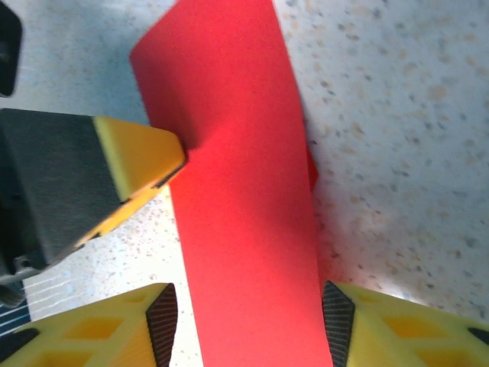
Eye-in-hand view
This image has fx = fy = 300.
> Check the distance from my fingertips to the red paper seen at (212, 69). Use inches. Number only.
4.0
